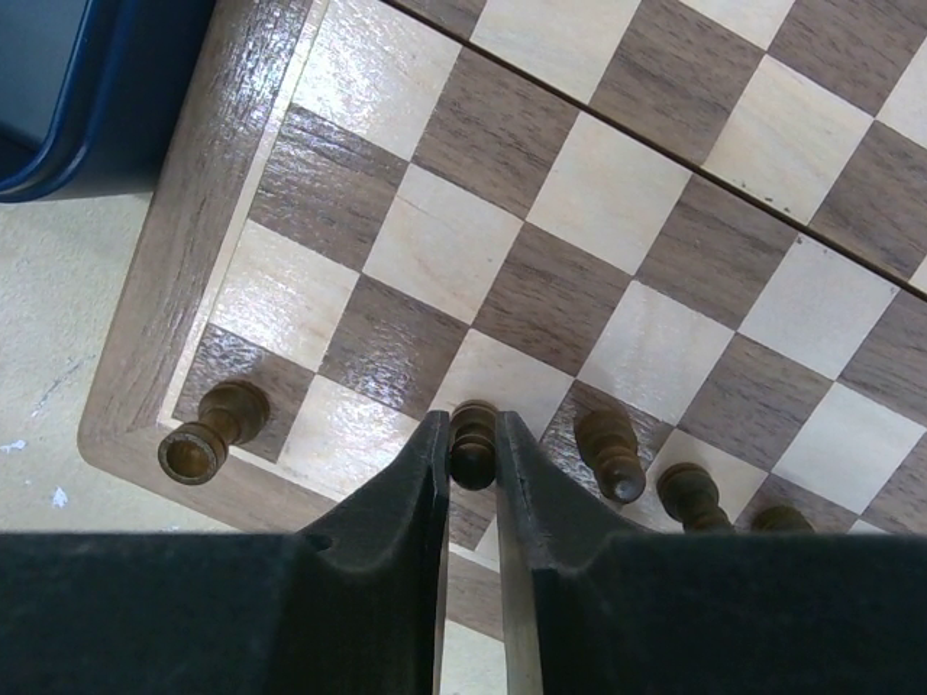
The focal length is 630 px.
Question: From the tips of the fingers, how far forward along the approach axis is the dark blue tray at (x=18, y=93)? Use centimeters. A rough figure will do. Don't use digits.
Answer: eight centimetres

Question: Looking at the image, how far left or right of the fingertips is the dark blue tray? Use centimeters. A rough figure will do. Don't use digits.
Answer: twelve centimetres left

